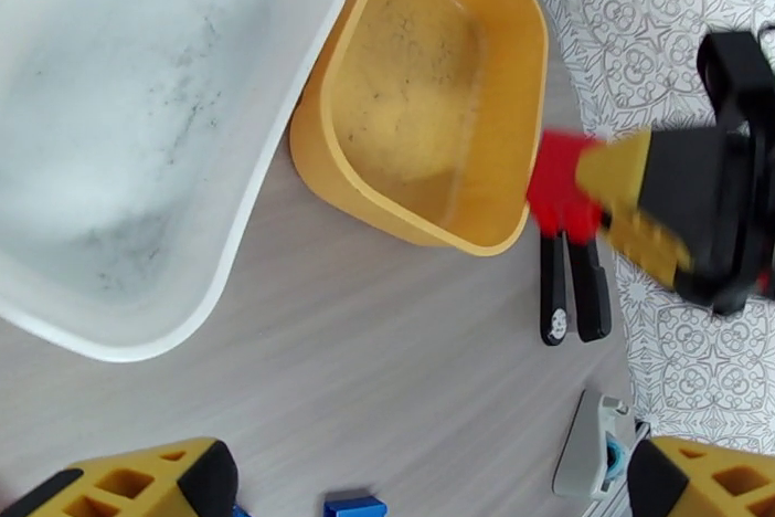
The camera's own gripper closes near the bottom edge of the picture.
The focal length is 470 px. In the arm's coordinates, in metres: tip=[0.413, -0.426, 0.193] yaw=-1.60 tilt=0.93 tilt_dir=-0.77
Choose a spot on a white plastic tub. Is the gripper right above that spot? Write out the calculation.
White plastic tub: at (137, 62)
Going straight down, the gripper lands at: (199, 381)
Gap right in the image ~ -0.059 m
Gap up in the image ~ 0.165 m
Image right, in the arm's axes = (cos(yaw), sin(yaw)) = (cos(-1.60), sin(-1.60)) = (-0.029, -1.000)
Image up, in the arm's axes = (-sin(yaw), cos(yaw)) = (1.000, -0.029)
Move = gap right * image right + gap up * image up = -0.059 * (-0.029, -1.000) + 0.165 * (1.000, -0.029) = (0.167, 0.054) m
Target = tip + move = (0.413, -0.426) + (0.167, 0.054) = (0.580, -0.372) m
Distance to move = sqrt(0.167**2 + 0.054**2) = 0.176 m
Lined up (within 0.02 m)? 0.176 >= 0.02, so no
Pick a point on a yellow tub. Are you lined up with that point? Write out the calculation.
Yellow tub: at (413, 134)
Going straight down, the gripper lands at: (199, 381)
Gap right in the image ~ 0.140 m
Gap up in the image ~ 0.169 m
Image right, in the arm's axes = (cos(yaw), sin(yaw)) = (cos(-1.60), sin(-1.60)) = (-0.029, -1.000)
Image up, in the arm's axes = (-sin(yaw), cos(yaw)) = (1.000, -0.029)
Move = gap right * image right + gap up * image up = 0.140 * (-0.029, -1.000) + 0.169 * (1.000, -0.029) = (0.165, -0.145) m
Target = tip + move = (0.413, -0.426) + (0.165, -0.145) = (0.578, -0.571) m
Distance to move = sqrt(0.165**2 + (-0.145)**2) = 0.220 m
Lined up (within 0.02 m)? 0.220 >= 0.02, so no
